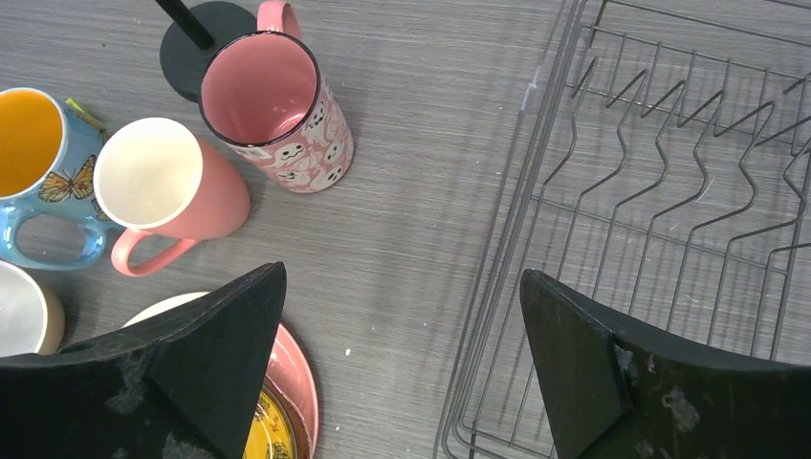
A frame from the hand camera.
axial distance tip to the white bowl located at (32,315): 0.096 m
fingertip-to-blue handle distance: 0.313 m
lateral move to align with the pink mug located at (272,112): 0.112 m to the left
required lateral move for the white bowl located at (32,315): left
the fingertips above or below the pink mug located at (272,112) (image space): below
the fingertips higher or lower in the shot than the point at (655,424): higher
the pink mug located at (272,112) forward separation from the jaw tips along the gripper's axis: 0.214 m
